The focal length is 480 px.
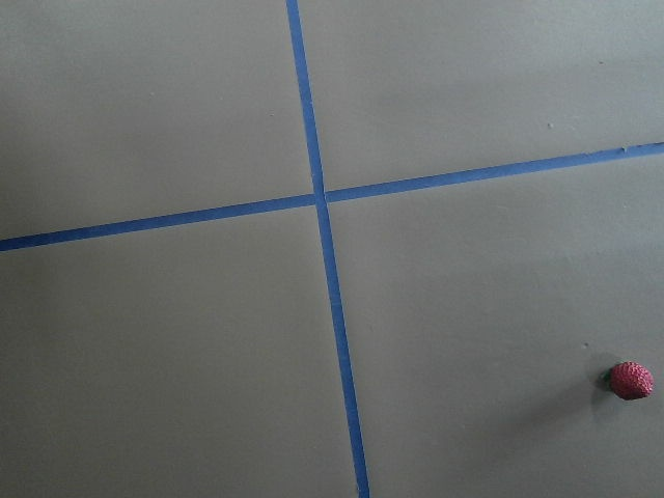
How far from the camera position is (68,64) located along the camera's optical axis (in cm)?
42.5

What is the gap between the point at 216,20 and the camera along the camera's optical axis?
0.423 meters

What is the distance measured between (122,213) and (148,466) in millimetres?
219

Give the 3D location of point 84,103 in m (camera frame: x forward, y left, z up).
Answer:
(0.423, 0.218, 0.131)

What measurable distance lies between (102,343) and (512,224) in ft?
1.205

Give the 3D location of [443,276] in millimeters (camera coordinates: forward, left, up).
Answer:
(413, -95, -21)

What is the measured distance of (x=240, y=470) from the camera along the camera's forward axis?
41.1 centimetres

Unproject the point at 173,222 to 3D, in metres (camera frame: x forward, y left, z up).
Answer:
(0.419, 0.138, 0.025)

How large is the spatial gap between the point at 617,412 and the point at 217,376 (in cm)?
34.2

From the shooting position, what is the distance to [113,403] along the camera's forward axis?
41.4cm

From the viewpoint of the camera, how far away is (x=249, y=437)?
41.2 cm

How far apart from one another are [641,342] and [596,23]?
0.279 metres

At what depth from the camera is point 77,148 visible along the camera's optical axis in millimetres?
422

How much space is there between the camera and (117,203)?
1.378 ft

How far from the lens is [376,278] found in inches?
16.32

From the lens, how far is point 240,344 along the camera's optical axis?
414 millimetres

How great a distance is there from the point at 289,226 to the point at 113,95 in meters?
0.193

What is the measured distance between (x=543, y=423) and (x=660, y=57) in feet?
1.089
